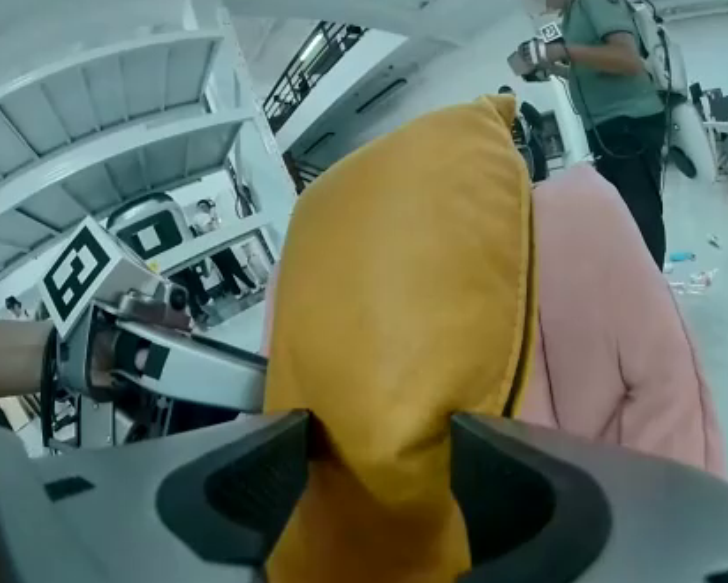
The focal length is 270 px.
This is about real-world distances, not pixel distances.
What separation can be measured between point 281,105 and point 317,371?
5985 millimetres

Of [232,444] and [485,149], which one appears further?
[485,149]

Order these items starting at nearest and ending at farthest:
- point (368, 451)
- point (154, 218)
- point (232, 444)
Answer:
point (232, 444), point (368, 451), point (154, 218)

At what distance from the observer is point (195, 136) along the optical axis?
857 mm

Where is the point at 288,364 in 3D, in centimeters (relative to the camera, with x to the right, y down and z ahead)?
(-3.7, 3.6, 12.6)

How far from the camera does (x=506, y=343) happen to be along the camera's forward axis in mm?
106

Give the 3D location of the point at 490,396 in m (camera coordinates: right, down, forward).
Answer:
(0.053, 0.046, 0.103)

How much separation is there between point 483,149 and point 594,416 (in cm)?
34.1

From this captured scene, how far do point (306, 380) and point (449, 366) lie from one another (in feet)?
0.21

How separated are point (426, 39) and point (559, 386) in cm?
409.6

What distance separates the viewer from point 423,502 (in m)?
0.10

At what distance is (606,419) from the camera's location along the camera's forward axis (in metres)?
0.22

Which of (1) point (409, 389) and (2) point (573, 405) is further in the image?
(2) point (573, 405)

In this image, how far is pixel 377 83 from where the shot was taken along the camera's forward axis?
361.0 centimetres

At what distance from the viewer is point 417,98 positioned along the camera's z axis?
11.401 ft

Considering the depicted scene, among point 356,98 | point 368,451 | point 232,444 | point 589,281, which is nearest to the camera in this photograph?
point 232,444

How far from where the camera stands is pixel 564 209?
30.6 centimetres

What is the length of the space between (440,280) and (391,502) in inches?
4.05

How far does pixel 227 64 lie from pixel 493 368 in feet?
4.81

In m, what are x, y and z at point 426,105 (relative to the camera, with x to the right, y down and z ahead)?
(0.938, -2.852, 3.462)

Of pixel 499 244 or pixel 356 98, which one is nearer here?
pixel 499 244

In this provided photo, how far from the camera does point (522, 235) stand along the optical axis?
0.11m

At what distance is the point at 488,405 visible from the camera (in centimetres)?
10.3
